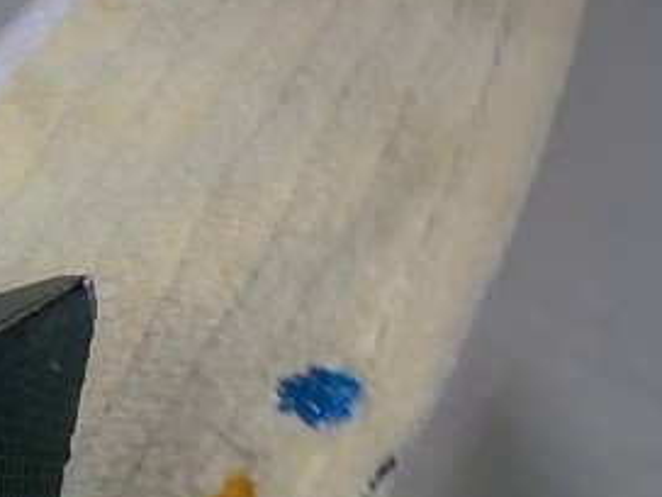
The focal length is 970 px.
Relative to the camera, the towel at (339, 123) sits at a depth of 16 cm.
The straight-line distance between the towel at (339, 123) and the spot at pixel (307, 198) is 2 cm.
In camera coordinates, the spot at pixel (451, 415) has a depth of 15 cm.
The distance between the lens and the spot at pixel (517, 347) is 15 cm.
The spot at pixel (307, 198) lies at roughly 15 cm from the camera.
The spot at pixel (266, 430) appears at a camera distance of 13 cm.
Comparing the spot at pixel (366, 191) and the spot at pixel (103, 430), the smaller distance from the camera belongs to the spot at pixel (103, 430).
